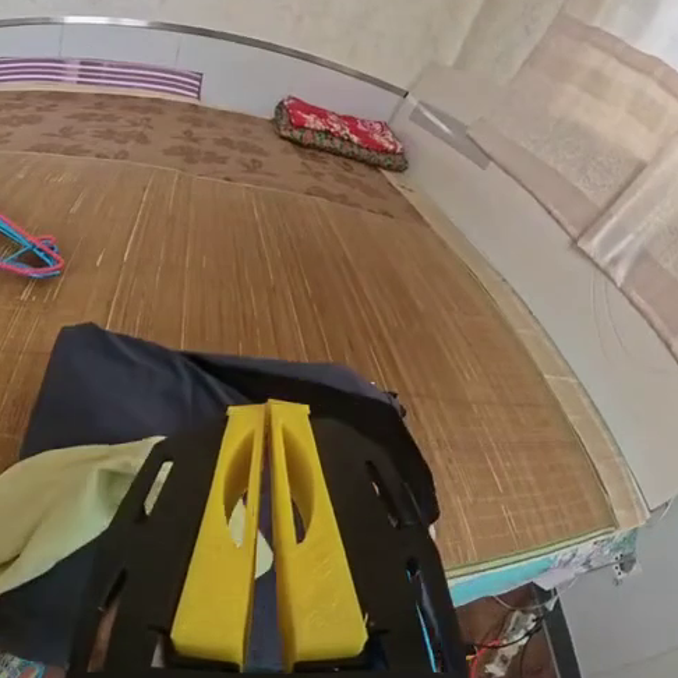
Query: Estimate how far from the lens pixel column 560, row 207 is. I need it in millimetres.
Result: Roughly 1212mm.
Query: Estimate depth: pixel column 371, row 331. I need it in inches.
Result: Roughly 31.4in.
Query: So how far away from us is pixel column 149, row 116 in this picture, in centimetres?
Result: Roughly 145.5cm.
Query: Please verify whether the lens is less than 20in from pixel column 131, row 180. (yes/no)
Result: No.
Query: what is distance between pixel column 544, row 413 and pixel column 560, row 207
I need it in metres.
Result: Roughly 0.756m.
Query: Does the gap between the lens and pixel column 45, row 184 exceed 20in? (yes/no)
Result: Yes.
